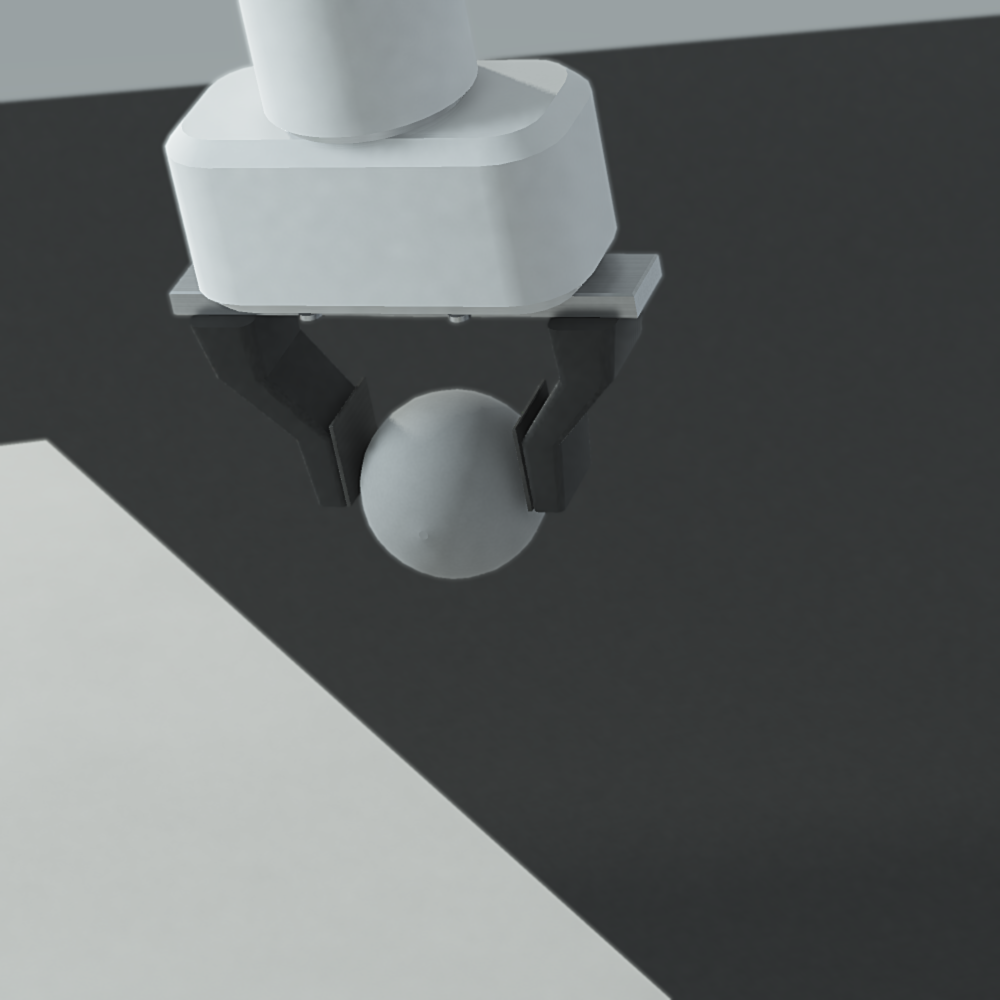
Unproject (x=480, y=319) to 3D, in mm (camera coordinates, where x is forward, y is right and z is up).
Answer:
(4856, -23, 209)

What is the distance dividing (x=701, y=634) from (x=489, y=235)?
3066 mm

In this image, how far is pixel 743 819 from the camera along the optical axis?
350.6 centimetres

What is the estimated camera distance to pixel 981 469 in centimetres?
438.0

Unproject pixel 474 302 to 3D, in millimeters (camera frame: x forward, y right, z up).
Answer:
(866, -5, 41)

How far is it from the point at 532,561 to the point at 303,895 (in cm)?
293.1

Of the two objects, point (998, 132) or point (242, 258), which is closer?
point (242, 258)

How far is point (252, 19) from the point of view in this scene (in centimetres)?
85.1

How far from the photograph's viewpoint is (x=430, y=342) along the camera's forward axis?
4.77m

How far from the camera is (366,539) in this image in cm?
413.9

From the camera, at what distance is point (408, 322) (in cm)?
483.9

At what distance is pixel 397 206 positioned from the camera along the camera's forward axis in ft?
2.82

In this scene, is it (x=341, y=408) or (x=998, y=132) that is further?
(x=998, y=132)

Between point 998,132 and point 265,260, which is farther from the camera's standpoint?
point 998,132

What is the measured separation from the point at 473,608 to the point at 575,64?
7.332ft

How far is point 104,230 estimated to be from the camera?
5183 mm

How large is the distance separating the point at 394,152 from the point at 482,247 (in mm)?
26

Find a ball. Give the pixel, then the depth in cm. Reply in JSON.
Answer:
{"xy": [448, 485], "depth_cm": 90.0}
